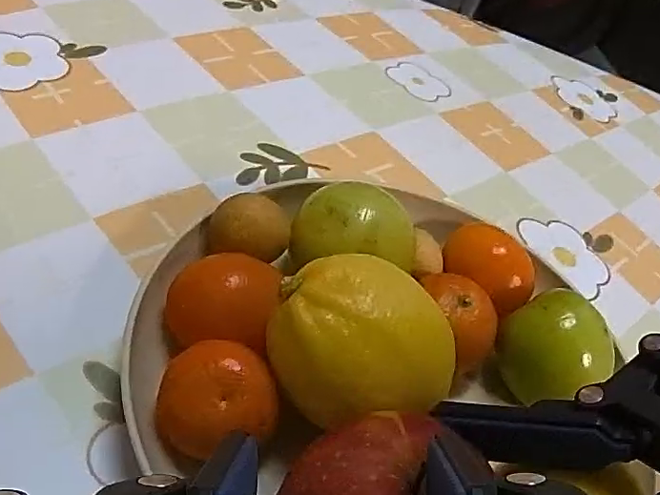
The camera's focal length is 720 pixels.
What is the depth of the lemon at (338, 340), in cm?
21.6
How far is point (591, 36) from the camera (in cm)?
138.5
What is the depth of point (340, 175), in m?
0.343
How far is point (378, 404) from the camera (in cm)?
20.1
